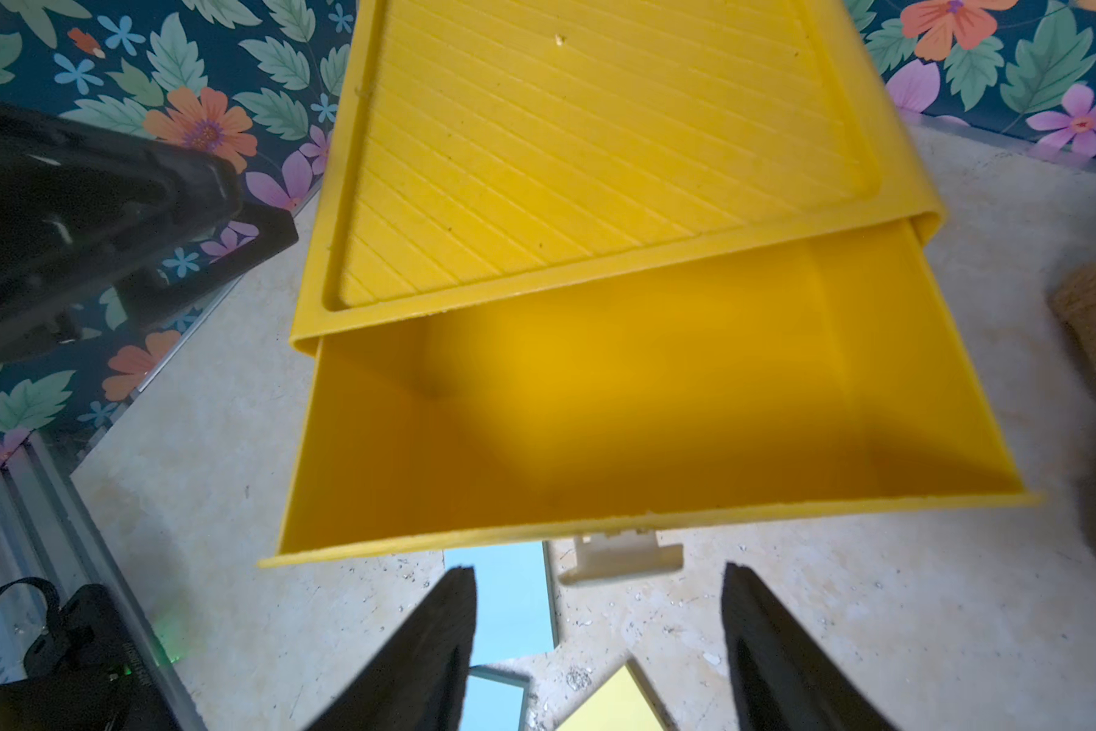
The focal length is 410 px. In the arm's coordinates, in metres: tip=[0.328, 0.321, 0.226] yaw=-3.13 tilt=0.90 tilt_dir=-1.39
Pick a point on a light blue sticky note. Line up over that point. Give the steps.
Light blue sticky note: pixel (516, 617)
Going straight down, the gripper lands at: (651, 564)
Gap right in the picture ≈ -0.093 m
Gap up in the picture ≈ -0.032 m
Picture right, in the arm's axes = (cos(yaw), sin(yaw)) = (cos(-3.13), sin(-3.13)) = (-1.000, -0.012)
Picture up, in the arm's axes = (-sin(yaw), cos(yaw)) = (0.012, -1.000)
Move = gap right × picture right + gap up × picture up = -0.093 × (-1.000, -0.012) + (-0.032) × (0.012, -1.000) = (0.093, 0.033) m
New position = tip + move = (0.328, 0.321) + (0.093, 0.033) = (0.421, 0.354) m
Length of the move = √(0.093² + 0.033²) = 0.099 m
Lined up already (within 0.02 m)? 0.099 ≥ 0.02, so no
